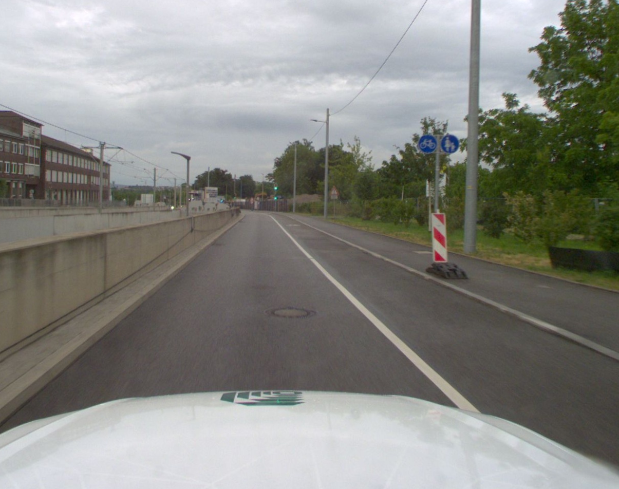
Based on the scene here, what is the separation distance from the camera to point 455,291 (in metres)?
8.61

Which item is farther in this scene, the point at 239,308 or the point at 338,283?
the point at 338,283

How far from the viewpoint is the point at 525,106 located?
4006 cm

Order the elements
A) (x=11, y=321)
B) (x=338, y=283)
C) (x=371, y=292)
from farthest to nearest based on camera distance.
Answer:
(x=338, y=283), (x=371, y=292), (x=11, y=321)

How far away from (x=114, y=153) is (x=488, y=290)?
46699mm

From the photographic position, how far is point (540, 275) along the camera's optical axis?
10.1 metres

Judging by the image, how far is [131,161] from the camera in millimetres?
48260

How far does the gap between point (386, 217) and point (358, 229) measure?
494 inches

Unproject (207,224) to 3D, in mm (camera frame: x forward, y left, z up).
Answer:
(21597, 4575, 884)

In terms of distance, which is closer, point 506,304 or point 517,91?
point 506,304

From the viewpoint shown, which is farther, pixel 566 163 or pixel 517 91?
pixel 517 91

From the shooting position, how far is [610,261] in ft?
34.5

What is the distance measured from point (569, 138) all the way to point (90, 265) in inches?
1475

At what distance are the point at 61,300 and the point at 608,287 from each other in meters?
8.36

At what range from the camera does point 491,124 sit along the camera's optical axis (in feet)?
122

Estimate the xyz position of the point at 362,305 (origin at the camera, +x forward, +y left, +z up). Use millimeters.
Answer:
(7381, -715, -847)

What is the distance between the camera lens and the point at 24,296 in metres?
4.74

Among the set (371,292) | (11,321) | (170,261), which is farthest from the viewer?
(170,261)

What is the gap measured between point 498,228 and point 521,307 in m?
15.2

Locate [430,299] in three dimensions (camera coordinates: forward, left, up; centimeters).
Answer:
(789, -178, -79)

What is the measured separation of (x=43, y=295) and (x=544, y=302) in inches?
254

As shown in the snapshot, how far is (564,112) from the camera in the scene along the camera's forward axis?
3497cm

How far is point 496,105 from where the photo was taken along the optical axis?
136 ft
